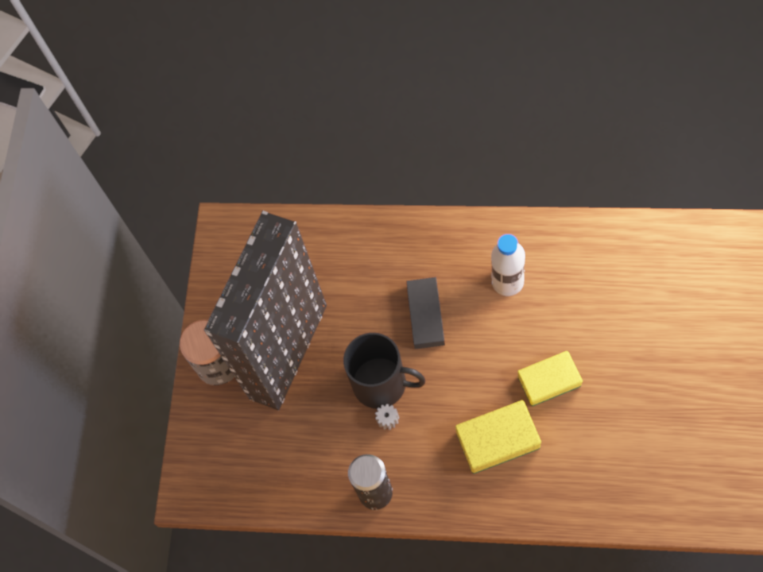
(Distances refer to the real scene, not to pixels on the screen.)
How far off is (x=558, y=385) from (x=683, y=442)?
8.13 inches

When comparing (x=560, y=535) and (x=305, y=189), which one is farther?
(x=305, y=189)

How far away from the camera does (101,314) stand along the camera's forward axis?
2.018 m

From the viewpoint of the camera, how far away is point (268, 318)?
1.645m

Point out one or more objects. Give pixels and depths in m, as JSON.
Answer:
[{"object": "mug", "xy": [376, 367], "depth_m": 1.851}, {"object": "can", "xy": [204, 355], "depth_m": 1.773}]

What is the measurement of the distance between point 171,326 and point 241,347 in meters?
0.887

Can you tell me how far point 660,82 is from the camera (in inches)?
109.58

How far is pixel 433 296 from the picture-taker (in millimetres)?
1870

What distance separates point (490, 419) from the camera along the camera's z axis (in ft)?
5.799

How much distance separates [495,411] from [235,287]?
0.457 meters

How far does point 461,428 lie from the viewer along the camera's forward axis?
1.766 m

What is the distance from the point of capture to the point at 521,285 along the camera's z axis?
1.875 m

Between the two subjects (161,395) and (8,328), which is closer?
(8,328)

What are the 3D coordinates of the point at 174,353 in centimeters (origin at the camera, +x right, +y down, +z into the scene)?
(-43.9, 14.2, 245.6)

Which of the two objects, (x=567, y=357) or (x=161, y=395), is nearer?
(x=567, y=357)

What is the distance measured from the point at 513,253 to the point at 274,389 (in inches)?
16.62

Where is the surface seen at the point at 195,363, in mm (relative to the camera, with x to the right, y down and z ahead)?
(-284, 119, 1774)

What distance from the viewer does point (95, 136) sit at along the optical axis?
2881mm
